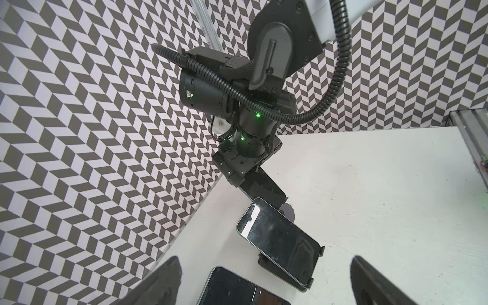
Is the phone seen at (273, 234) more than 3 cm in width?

yes

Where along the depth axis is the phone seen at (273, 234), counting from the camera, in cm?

I'd estimate 29.8 cm.

